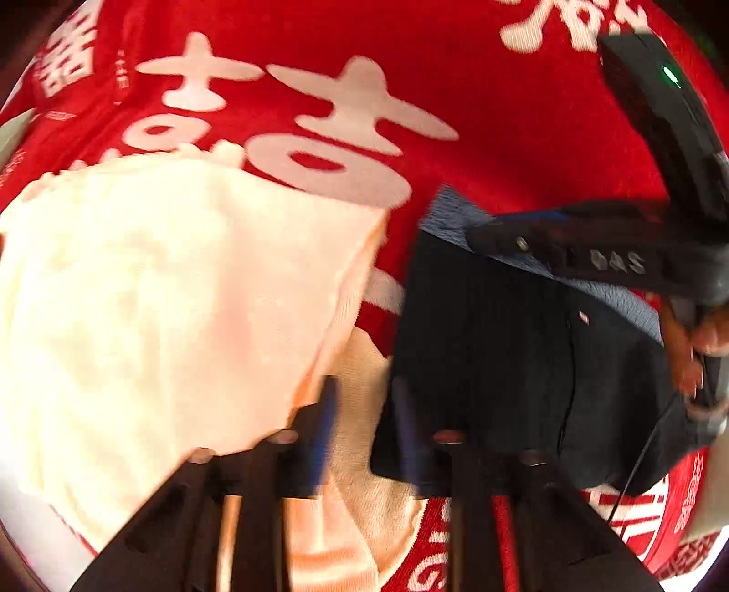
(1) Measure point (x=463, y=354) to the tiny pale tag at (x=583, y=317), straight line. I need it in cm.
Solution: A string stretched from point (x=463, y=354) to the tiny pale tag at (x=583, y=317) would measure 12.9 cm.
(2) In three-dimensional space, how far apart are point (x=454, y=241) and point (x=426, y=374), in cm?
Solution: Taking depth into account, point (x=454, y=241) and point (x=426, y=374) are 9.5 cm apart.
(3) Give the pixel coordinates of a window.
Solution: I can't tell, because I don't see any window.
